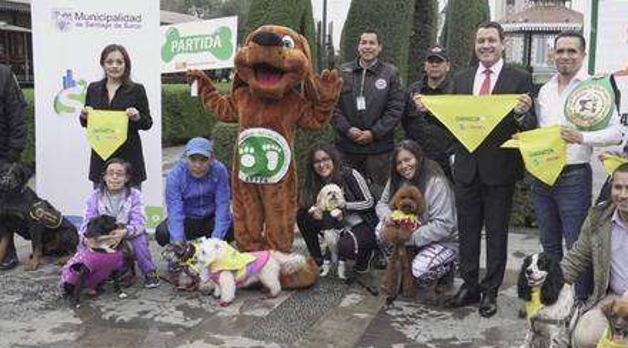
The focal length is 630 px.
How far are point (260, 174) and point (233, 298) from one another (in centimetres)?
93

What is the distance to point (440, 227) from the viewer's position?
4513 millimetres

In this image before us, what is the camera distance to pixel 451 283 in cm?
467

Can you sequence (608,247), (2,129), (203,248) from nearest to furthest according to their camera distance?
(608,247)
(203,248)
(2,129)

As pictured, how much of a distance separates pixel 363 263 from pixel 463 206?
115 centimetres

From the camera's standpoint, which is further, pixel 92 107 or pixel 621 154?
pixel 92 107

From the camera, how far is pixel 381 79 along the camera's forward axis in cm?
527

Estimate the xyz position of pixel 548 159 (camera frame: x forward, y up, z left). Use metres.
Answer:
(3.67, 0.09, -1.39)

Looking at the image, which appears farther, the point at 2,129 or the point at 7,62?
the point at 7,62

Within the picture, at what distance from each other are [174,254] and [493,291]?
87.9 inches

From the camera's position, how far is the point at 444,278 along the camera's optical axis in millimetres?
4623

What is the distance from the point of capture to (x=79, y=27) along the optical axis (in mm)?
6192

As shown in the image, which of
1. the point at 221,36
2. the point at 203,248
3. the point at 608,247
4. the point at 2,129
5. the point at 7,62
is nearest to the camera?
the point at 608,247

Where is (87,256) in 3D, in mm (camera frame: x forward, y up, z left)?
(4540, -571, 1562)

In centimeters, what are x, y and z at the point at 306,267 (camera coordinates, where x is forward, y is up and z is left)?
(477, -70, 6)

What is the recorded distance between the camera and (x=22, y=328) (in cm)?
411

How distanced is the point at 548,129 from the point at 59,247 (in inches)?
161

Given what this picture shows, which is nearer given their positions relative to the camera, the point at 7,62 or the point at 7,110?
the point at 7,110

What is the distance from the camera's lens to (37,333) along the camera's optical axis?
404 centimetres

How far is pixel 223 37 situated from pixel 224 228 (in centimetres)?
397

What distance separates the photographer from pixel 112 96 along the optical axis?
5391 mm

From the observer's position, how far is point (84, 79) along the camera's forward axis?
20.6ft

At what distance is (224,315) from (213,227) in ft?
3.43
